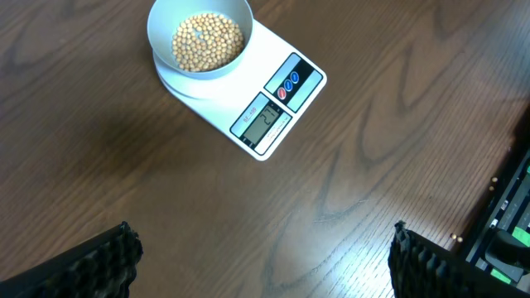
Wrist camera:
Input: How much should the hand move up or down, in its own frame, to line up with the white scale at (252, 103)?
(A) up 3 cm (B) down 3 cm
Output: (B)
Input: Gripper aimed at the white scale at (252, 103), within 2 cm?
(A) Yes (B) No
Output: (B)
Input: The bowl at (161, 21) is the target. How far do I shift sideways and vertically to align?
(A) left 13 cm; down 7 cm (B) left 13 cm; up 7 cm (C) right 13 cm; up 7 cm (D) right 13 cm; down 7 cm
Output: (B)
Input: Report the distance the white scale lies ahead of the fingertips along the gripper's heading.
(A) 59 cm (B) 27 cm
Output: (B)
